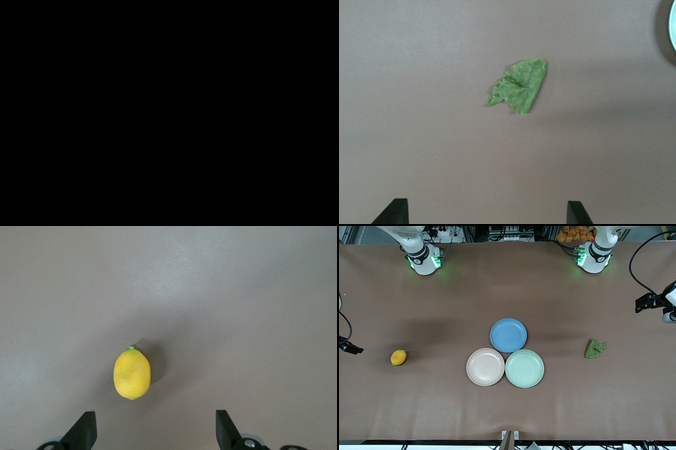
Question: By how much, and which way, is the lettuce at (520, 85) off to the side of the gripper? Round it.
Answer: right 0.04 metres

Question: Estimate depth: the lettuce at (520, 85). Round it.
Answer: around 0.54 metres

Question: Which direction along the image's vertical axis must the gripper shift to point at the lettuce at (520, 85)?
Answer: up

